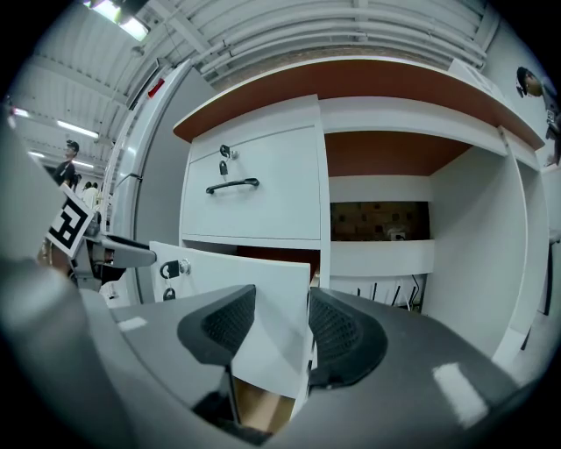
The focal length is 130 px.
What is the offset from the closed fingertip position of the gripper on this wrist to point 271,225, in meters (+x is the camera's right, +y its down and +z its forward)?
(-0.008, -0.047, 0.084)

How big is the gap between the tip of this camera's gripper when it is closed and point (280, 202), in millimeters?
116

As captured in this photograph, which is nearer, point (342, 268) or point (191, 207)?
point (191, 207)

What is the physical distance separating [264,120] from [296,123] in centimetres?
6.6

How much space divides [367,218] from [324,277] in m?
0.605

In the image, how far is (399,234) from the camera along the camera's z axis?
1.811 feet

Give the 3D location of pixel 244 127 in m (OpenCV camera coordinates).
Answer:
(-0.074, -0.187, 0.225)

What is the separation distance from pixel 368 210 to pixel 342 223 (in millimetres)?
157

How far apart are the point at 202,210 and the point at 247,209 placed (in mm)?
111

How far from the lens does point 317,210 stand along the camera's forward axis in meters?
0.170

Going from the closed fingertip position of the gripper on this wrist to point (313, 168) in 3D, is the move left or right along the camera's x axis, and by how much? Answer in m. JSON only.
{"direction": "right", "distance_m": 0.052}

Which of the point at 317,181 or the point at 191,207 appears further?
the point at 191,207

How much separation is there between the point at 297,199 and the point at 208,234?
0.179m

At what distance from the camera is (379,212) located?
1.957ft

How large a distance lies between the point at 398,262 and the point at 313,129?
1.968ft

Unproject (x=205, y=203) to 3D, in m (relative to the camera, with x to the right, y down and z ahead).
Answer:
(-0.152, -0.038, 0.242)

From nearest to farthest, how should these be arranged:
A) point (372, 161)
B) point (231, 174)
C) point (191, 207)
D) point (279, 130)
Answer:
1. point (279, 130)
2. point (231, 174)
3. point (191, 207)
4. point (372, 161)

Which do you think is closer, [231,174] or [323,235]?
[323,235]

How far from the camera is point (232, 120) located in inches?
9.37

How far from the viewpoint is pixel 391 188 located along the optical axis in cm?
47.0

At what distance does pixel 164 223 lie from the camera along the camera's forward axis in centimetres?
48.9

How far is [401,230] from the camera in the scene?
54.8 cm

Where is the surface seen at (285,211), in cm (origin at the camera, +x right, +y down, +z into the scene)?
(0.5, -1.4, 18.5)

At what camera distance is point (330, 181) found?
0.558 meters

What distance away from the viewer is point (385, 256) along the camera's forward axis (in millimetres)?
459

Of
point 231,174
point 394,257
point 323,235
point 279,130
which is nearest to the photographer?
point 323,235

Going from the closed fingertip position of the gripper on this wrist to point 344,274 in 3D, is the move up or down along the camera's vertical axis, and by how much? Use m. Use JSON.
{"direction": "down", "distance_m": 0.174}
